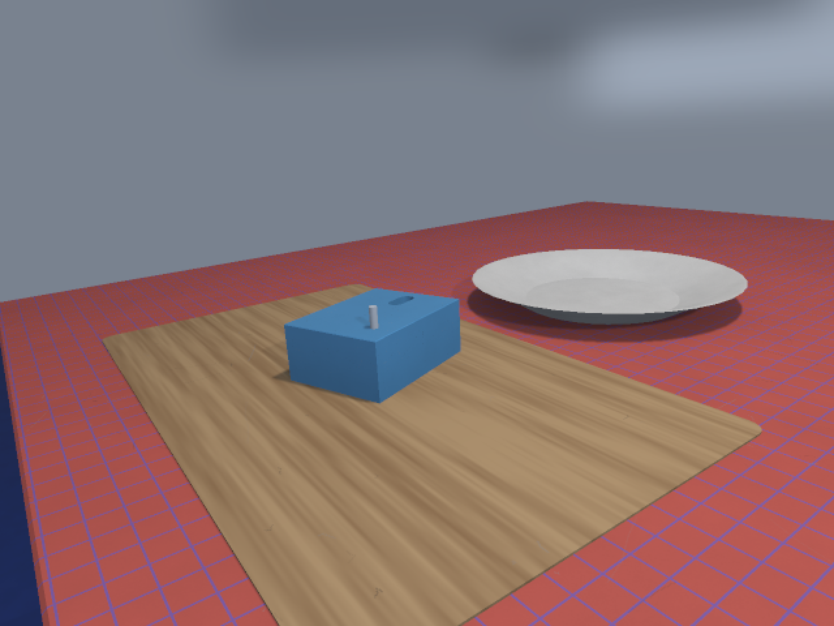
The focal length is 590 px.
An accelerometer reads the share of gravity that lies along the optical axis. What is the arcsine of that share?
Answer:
17°
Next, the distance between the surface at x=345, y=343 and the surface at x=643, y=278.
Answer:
33.3 centimetres
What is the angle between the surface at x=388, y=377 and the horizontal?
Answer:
90°
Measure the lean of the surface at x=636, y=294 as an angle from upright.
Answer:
90°
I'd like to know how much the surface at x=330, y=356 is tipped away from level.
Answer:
90°
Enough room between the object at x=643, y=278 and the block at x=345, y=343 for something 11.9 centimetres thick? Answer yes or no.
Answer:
No
